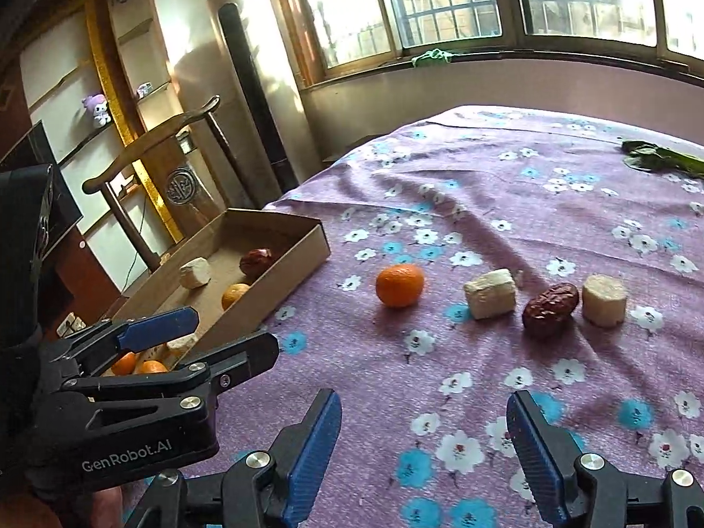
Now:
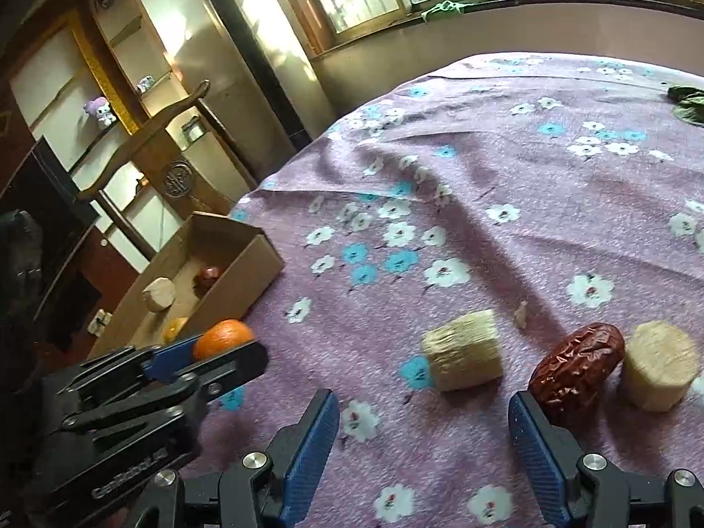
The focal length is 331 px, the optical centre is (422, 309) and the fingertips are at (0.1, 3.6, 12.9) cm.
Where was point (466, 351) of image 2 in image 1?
[495, 288]
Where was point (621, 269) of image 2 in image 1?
[580, 257]
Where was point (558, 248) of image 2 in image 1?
[539, 245]
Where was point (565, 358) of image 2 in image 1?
[545, 297]
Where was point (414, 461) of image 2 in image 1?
[464, 359]
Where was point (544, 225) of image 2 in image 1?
[529, 233]
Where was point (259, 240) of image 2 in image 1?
[318, 229]
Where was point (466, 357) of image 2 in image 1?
[495, 292]
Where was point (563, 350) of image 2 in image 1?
[544, 293]
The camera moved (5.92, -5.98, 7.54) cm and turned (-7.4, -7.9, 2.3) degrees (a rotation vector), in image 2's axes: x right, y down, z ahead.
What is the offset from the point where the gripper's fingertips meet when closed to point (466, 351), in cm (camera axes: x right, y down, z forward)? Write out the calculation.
Same point in image 1: (495, 288)
Lens distortion: small
Corrected for the turn = (495, 288) rotated by (7.4, 7.9, -2.3) degrees = (545, 239)
Disparity in y = 239 - 351 = -112 px
Pixels from centre = 239 - 309 = -70 px
Depth = (focal length × move down - pixels from centre × move ahead) / disparity = (331 × (-5.98) - (-70) × 7.54) / (-112) = (-1979.38 - (-527.8)) / (-112) = -1451.58 / (-112) = 13.0 cm
Right of the camera = (x - centre x) × depth / focal length = (466 - 422) × 13.0 / 331 = 1.7 cm
Down from the camera = (y - centre y) × depth / focal length = (351 - 309) × 13.0 / 331 = 1.6 cm
Offset = (right, down, depth) - fingertips = (1.7, 1.6, 13.0) - (0.1, 3.6, 12.9) = (1.6, -2.0, 0.1) cm
If I closed now, would that point be between the fingertips? no
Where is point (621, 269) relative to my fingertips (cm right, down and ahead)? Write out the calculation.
Same point in image 1: (580, 257)
Lens distortion: too large to triangulate
Estimated depth ≈ 14.9 cm
Right of the camera ≈ 10.3 cm
Down from the camera ≈ -2.0 cm
Offset = (right, down, depth) - fingertips = (10.3, -2.0, 14.9) - (0.1, 3.6, 12.9) = (10.2, -5.6, 2.0) cm
If I closed now, would that point be between the fingertips? no
